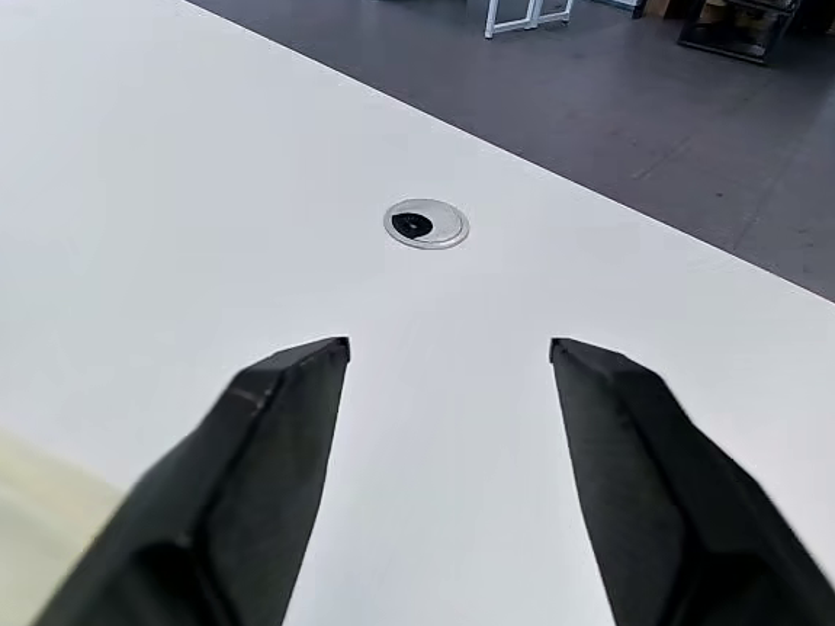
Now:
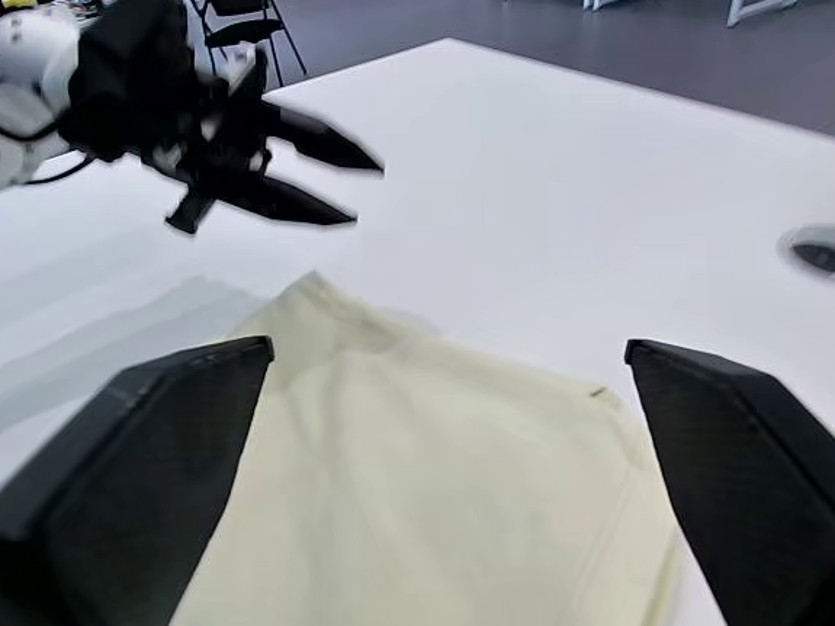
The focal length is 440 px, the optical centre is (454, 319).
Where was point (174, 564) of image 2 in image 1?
on the gripper
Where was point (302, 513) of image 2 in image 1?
out of view
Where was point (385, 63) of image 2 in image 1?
[53, 1]
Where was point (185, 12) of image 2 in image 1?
out of view
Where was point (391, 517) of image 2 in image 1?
out of view
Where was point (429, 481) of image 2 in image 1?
out of view
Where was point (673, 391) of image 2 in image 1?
on the gripper
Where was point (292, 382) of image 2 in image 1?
out of view
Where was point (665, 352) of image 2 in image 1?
on the gripper
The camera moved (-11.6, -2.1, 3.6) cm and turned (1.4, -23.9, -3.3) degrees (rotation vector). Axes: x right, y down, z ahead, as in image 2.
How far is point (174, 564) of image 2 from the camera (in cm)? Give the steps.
Match in image 1: it moves with the camera, so can't triangulate
Depth by eye ≈ 6.3 cm
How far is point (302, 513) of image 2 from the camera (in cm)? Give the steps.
Match in image 1: out of view, so can't triangulate
Depth by eye ≈ 19.0 cm
